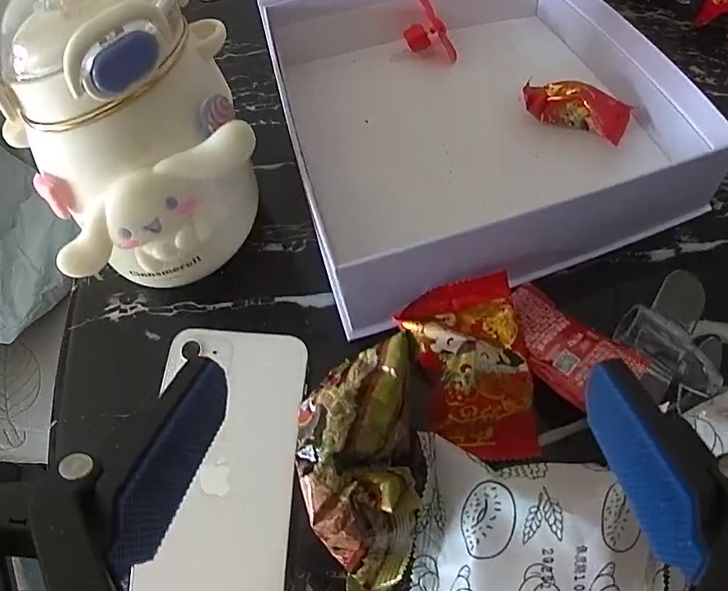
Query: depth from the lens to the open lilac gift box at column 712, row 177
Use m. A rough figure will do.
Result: 0.22 m
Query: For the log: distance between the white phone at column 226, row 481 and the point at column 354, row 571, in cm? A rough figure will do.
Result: 7 cm
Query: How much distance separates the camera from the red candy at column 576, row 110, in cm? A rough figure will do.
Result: 27 cm
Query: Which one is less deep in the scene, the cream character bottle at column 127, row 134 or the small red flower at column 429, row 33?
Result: The cream character bottle
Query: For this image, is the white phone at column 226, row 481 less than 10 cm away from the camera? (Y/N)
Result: N
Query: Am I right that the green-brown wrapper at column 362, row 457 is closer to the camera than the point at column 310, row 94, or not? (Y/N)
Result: Y
